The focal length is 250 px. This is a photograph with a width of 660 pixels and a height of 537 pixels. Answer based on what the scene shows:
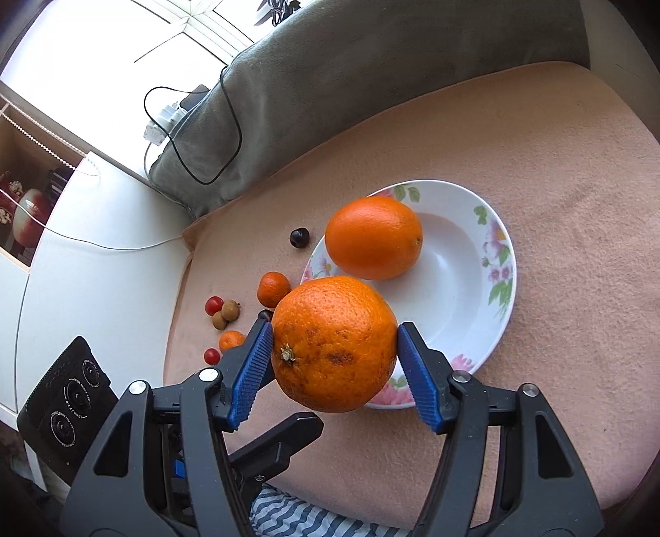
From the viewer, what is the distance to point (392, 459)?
0.464 feet

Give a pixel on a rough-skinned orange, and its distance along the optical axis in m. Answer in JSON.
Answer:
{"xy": [334, 343], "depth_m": 0.103}

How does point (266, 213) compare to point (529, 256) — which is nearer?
point (529, 256)

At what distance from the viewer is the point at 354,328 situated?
0.105 metres

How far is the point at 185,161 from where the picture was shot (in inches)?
15.11

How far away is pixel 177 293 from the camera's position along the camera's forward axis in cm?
52.3

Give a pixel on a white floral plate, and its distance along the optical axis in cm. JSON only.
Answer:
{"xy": [462, 281], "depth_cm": 16.6}

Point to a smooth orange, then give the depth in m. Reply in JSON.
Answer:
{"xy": [373, 238], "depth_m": 0.170}

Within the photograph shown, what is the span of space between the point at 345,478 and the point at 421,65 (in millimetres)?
426

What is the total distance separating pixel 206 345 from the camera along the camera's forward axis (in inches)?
14.37

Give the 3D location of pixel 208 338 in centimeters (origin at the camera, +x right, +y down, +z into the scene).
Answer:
(-20.3, 12.6, 37.0)

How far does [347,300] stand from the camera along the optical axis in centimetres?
11.3

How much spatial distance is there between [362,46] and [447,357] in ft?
1.016

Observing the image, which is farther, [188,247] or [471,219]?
[188,247]

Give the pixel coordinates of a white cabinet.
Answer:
[91, 264]

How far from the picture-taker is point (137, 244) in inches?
17.92

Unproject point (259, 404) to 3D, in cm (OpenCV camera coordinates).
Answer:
(-8.0, 15.9, 24.2)

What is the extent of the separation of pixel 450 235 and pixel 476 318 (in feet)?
0.230

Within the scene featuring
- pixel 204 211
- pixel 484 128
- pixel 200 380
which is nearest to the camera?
pixel 200 380

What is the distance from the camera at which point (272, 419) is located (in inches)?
8.82

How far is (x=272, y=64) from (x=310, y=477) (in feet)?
1.441
